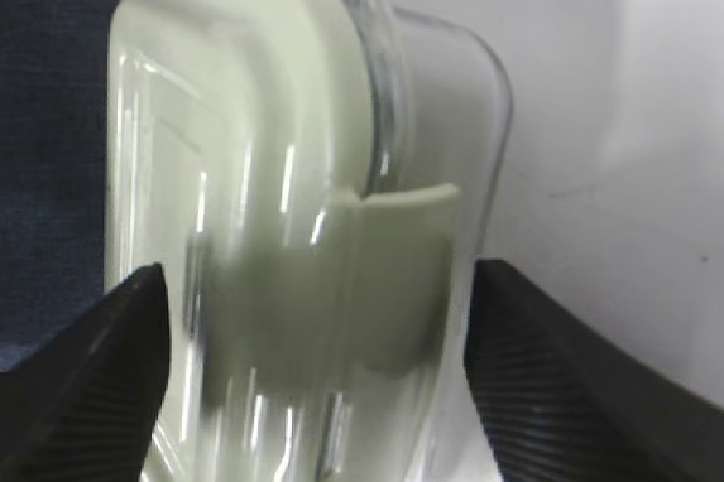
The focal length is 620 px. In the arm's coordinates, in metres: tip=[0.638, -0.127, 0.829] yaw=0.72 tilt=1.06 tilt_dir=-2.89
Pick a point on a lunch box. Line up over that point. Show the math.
Lunch box: at (245, 144)
Spot straight below the gripper: (316, 301)
Offset right in the picture ≈ 0.011 m (as if seen from straight overhead; perspective puts the point's pixel left of the landing spot)
Offset up in the picture ≈ 0.030 m
Picture right, in the arm's axes = (cos(yaw), sin(yaw)) = (cos(0.72), sin(0.72)) = (0.752, 0.659)
Picture up, in the arm's axes = (-sin(yaw), cos(yaw)) = (-0.659, 0.752)
Move = offset right × picture right + offset up × picture up = 0.011 × (0.752, 0.659) + 0.030 × (-0.659, 0.752) = (-0.011, 0.030) m
New position = tip + move = (0.638, -0.127) + (-0.011, 0.030) = (0.627, -0.097) m
Length of the move = √((-0.011)² + 0.030²) = 0.032 m
Lined up before moving (within 0.02 m)? 0.032 ≥ 0.02, so no
